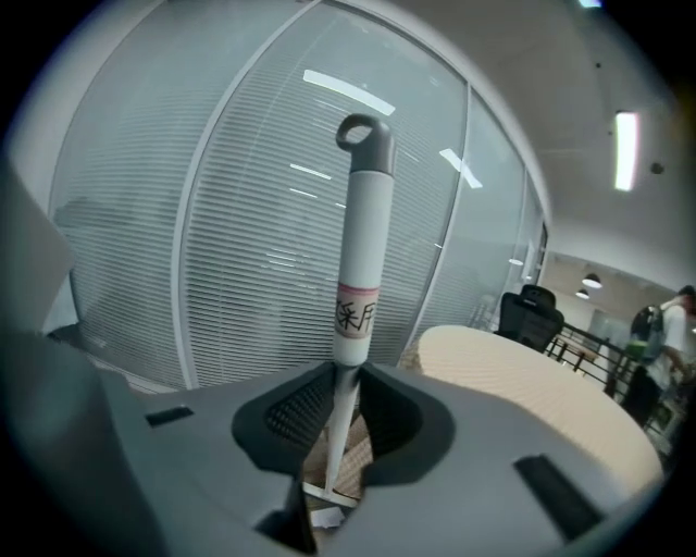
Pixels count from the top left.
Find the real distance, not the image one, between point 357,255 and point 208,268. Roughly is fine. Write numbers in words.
Sixty-two centimetres
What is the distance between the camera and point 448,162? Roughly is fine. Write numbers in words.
Sixty-six centimetres
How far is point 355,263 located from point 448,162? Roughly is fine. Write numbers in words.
Ninety-seven centimetres
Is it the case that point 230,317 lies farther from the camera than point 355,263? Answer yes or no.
Yes
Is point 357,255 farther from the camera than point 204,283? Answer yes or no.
No
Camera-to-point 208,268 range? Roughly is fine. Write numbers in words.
Forty-six centimetres
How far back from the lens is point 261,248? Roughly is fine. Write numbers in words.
Fifty-one centimetres
